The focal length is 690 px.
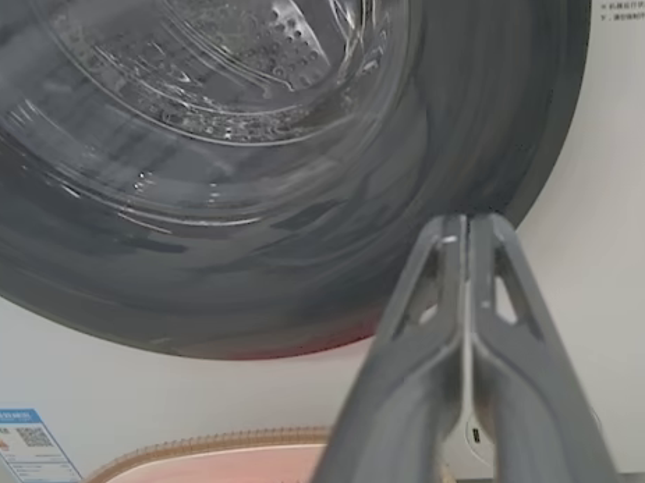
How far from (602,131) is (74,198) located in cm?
35.4

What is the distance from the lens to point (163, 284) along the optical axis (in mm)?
511

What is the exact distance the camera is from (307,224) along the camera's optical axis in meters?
0.472

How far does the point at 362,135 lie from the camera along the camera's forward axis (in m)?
0.443

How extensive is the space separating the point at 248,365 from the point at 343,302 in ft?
0.425

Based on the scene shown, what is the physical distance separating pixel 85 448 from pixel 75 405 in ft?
0.190

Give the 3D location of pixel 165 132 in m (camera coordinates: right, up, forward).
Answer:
(-0.103, 0.074, 0.501)

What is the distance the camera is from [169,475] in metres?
0.582

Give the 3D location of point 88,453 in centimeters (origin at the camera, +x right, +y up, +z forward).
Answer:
(-20.3, -18.9, 68.3)

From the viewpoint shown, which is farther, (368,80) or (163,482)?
(163,482)

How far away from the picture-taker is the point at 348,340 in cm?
51.3

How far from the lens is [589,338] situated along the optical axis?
0.504m

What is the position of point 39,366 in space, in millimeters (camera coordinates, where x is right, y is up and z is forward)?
(-224, -102, 629)

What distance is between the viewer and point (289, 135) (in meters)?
0.471

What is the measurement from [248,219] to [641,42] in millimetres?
279

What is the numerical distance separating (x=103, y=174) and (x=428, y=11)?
0.253 metres

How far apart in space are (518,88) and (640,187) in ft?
0.390

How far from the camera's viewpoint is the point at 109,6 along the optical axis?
1.541 ft

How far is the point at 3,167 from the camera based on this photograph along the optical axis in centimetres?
50.7
